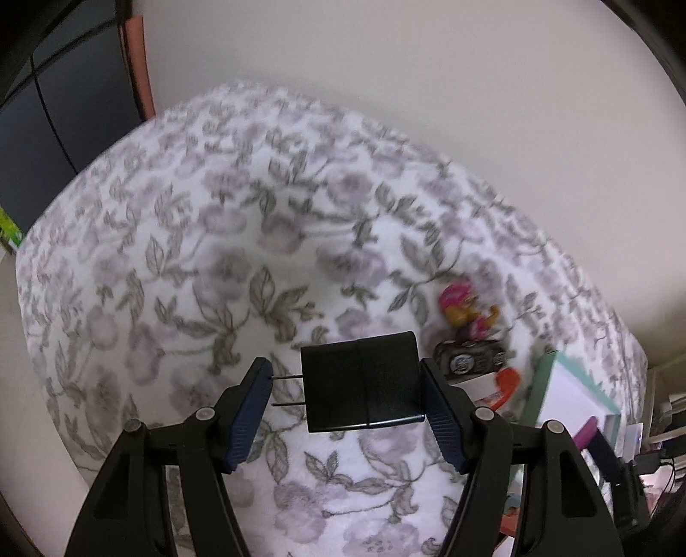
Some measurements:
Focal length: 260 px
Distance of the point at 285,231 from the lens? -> Approximately 28.2 centimeters.
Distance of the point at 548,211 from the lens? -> Approximately 33.8 centimeters.
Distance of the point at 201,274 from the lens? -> Approximately 24.7 centimeters.
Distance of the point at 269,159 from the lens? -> Approximately 33.4 centimeters.
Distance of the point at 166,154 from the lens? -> Approximately 32.9 centimeters.
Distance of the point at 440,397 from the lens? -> Approximately 8.5 centimeters.
